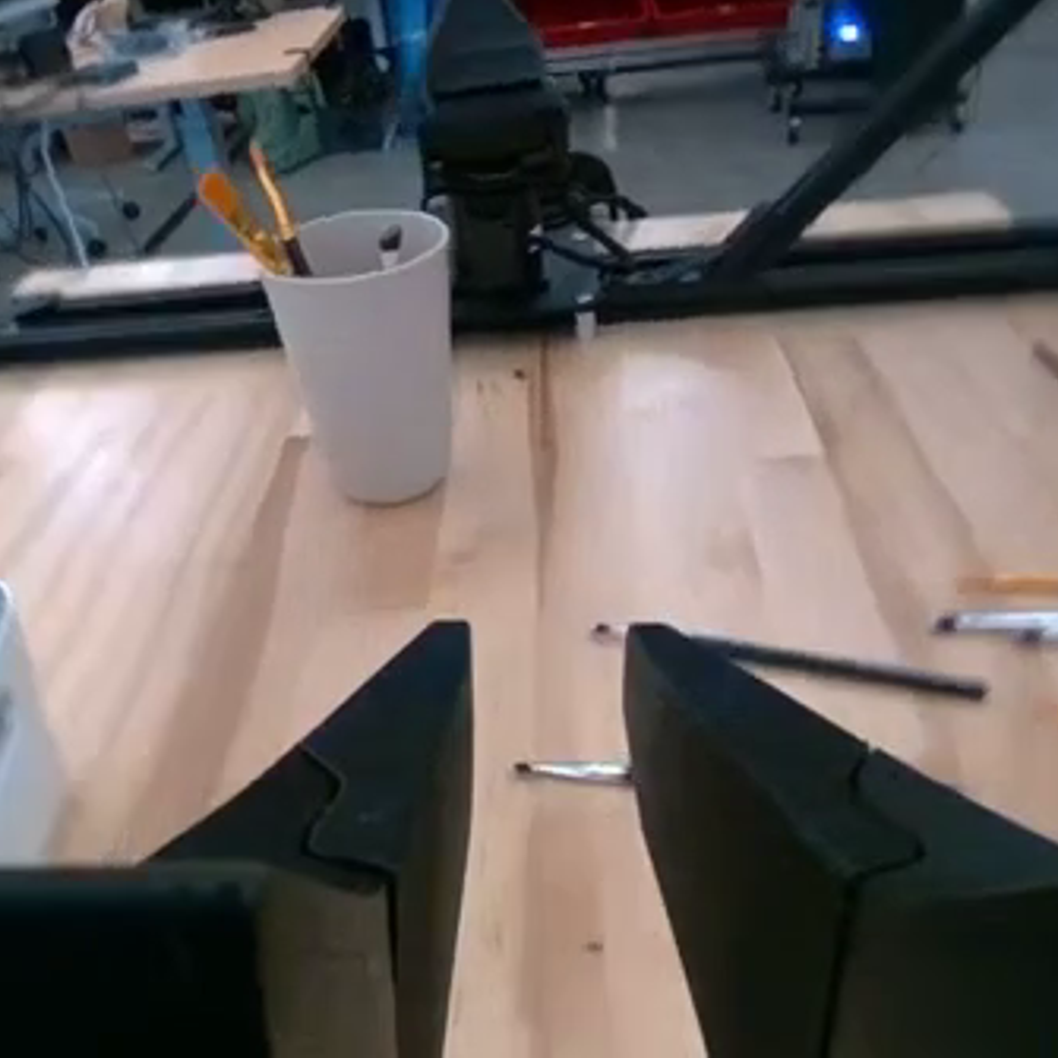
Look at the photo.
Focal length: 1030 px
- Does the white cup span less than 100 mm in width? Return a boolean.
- True
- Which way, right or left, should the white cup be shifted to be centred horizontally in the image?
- Right.
